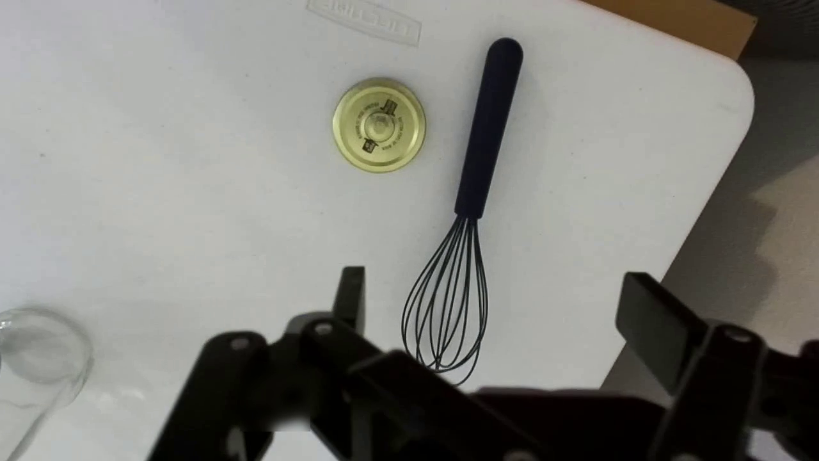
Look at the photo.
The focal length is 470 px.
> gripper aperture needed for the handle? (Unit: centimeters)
The estimated width of the handle is 2 cm.
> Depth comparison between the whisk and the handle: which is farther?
Of the whisk and the handle, the one farther from the camera is the whisk.
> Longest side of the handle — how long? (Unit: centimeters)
The estimate for the length of the handle is 12 cm.
